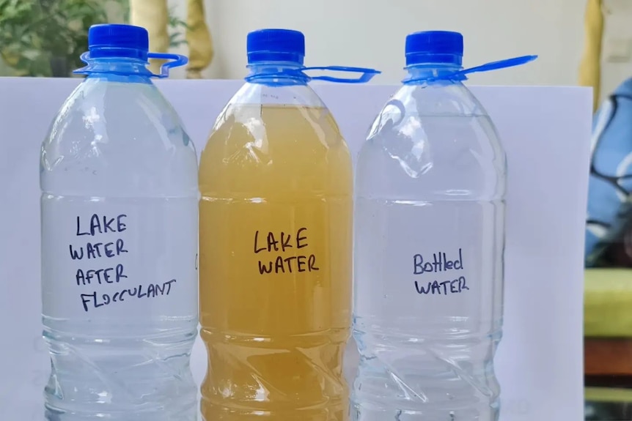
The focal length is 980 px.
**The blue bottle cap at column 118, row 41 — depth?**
around 49.7 centimetres

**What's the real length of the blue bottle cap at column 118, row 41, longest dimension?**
around 3.1 centimetres

